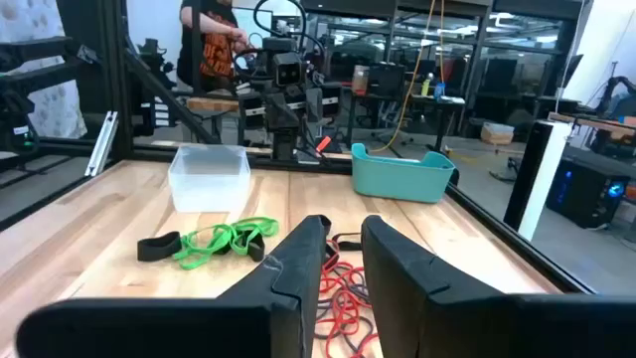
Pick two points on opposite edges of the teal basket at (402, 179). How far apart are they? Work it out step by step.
Physical size ≈ 18.4 cm
Edge pixels: (353, 168), (449, 179)
Size in pixels = sqrt((449 - 353)^2 + (179 - 168)^2) = 97 px
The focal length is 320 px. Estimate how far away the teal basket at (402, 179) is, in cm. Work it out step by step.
Distance from the camera = focal length * physical size / size in pixels = 320 * 18.4 / 97 = 60.7 cm
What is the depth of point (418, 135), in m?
4.98
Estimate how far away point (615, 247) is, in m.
2.36
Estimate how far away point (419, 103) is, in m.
4.19
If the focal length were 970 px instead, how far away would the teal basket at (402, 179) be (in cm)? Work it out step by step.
Distance from the camera = focal length * physical size / size in pixels = 970 * 18.4 / 97 = 184.0 cm
